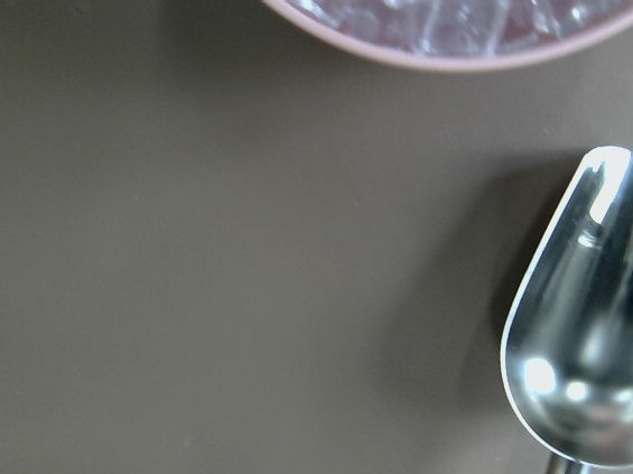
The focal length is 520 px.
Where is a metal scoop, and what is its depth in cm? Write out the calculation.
Pixel: (608, 346)
Edges: (608, 147), (608, 467)
Size in pixels = 467 − 147 = 320 px
Real size ≈ 15.9 cm
Distance from the camera = focal length × real size ÷ size in pixels = 520 × 15.9 ÷ 320 = 25.8 cm
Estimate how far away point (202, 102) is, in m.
0.266
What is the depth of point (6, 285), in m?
0.282
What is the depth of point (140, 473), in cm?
29.7
